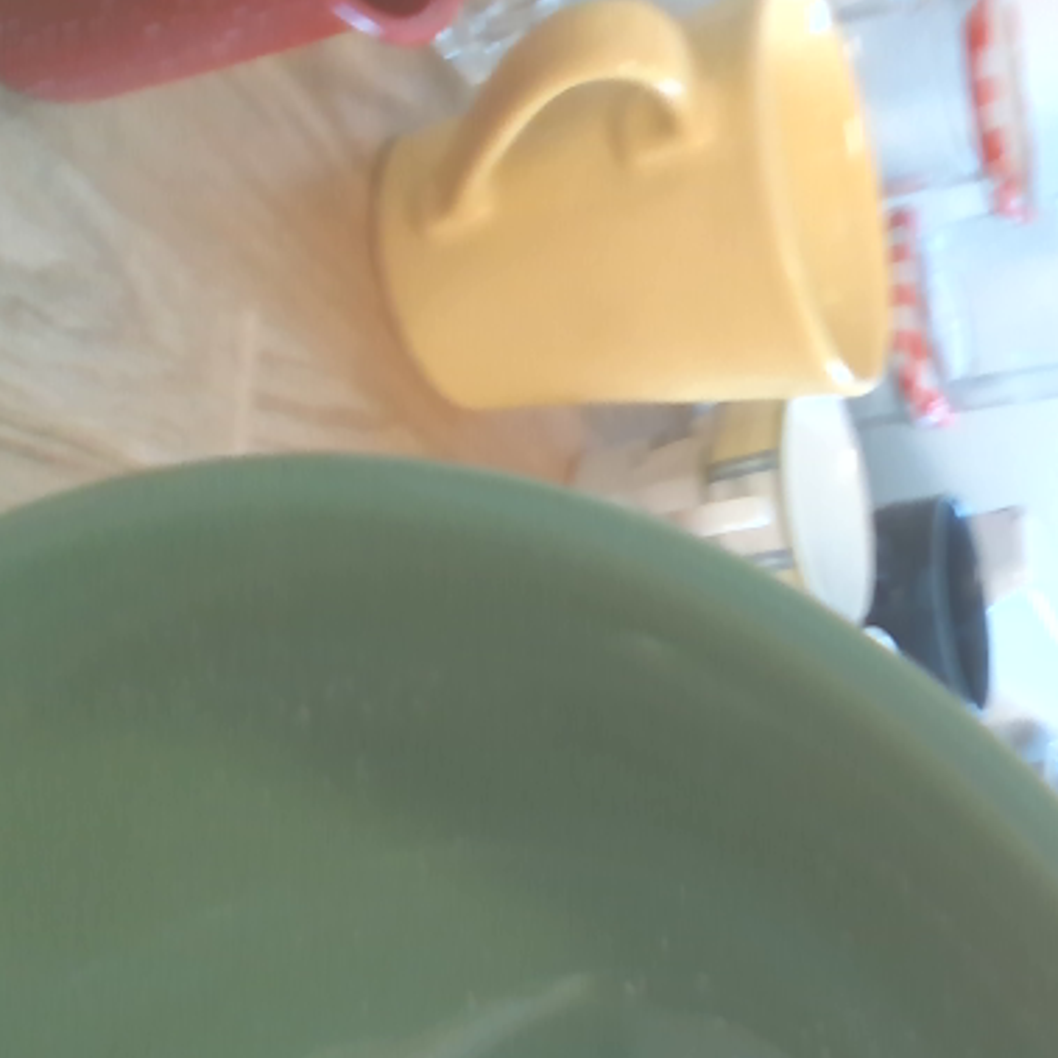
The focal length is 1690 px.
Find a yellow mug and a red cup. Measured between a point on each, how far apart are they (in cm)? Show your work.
Yellow mug: at (640, 199), depth ~ 38.9 cm
Red cup: at (191, 1), depth ~ 28.4 cm
Offset in the image plane ~ 6.6 cm
Depth offset = 38.9 - 28.4 = 10.5 cm
Total distance = sqrt(offset in the image plane**2 + depth offset**2) = sqrt(6.6**2 + 10.5**2) = 12.4 cm
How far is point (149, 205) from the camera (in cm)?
35.0
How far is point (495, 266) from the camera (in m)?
0.41
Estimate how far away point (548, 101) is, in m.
0.38
